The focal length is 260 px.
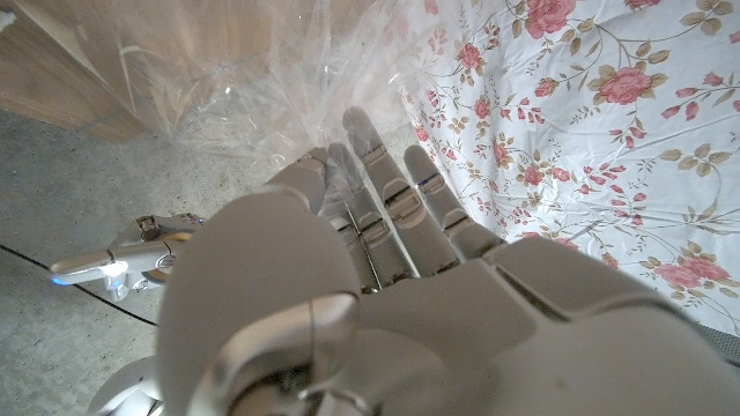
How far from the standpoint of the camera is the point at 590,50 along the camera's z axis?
45.3 cm

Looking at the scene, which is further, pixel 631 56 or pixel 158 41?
pixel 631 56

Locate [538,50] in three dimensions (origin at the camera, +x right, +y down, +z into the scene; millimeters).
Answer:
(348, -301, 513)

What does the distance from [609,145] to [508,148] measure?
0.695 ft

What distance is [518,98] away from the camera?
593 mm

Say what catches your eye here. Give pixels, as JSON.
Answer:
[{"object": "crinkled cling film", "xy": [232, 81]}]

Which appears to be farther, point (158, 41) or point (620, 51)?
point (620, 51)

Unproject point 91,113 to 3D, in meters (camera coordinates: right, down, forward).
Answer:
(-0.447, -0.152, 0.423)

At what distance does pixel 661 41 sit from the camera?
388 mm

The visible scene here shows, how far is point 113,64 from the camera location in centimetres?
33.0

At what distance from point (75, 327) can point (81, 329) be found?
13 mm

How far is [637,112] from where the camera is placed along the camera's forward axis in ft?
1.462

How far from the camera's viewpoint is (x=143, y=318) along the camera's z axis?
2.323 ft

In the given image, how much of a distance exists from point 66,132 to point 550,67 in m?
1.071

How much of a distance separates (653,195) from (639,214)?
0.049 m

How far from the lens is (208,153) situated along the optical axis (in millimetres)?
751

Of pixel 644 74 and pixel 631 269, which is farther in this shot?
pixel 631 269

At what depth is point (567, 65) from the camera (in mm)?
490
